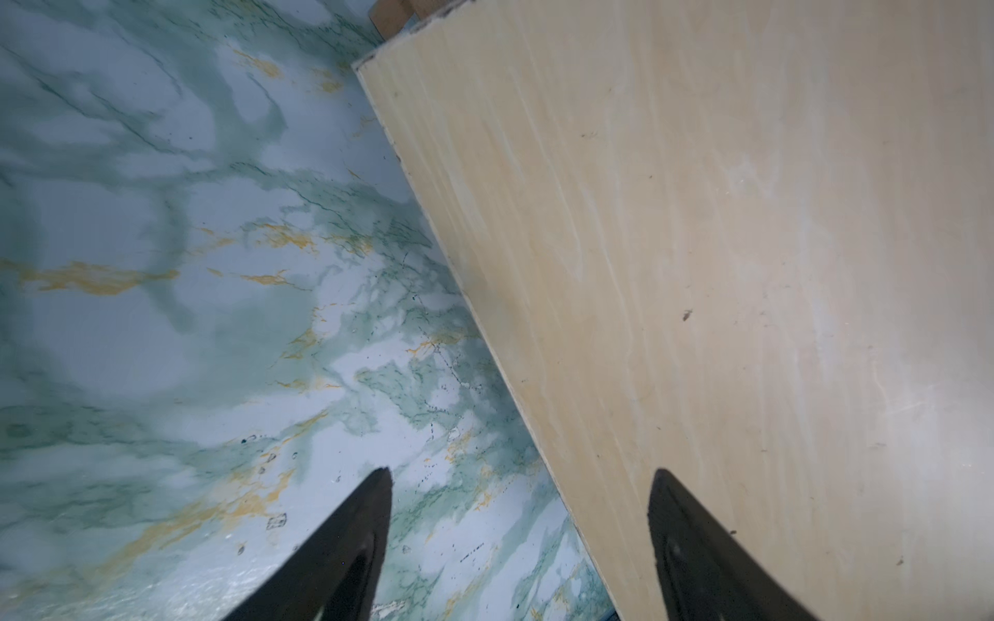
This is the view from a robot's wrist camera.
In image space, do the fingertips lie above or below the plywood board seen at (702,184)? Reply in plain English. In the image, the fingertips are below the plywood board seen at (702,184).
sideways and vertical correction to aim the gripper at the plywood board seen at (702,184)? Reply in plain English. The in-plane displacement between the gripper axis and the plywood board seen at (702,184) amounts to 69 millimetres to the right and 63 millimetres up.
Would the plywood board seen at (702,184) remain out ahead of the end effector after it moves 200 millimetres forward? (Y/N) N
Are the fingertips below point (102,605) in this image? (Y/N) N.
